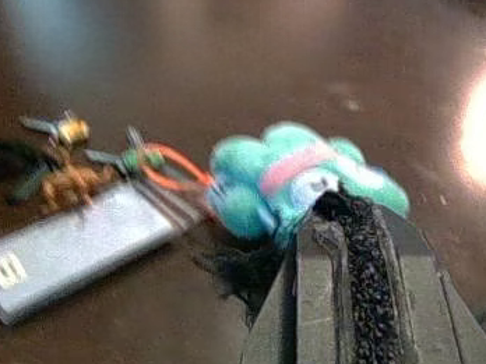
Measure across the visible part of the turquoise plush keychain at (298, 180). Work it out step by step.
Physical size ≈ 7.6 cm
Edges: (210, 204), (365, 163)
Size in the image = sqrt((365 - 210)^2 + (204 - 163)^2) = 160 px
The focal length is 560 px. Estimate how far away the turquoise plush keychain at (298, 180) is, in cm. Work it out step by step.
Distance = focal length * physical size / size in the image = 560 * 7.6 / 160 = 26.6 cm
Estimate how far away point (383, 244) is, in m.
0.09
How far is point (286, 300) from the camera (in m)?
0.08
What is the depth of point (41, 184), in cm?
31.1
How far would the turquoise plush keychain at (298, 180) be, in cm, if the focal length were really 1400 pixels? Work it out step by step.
Distance = focal length * physical size / size in the image = 1400 * 7.6 / 160 = 66.5 cm
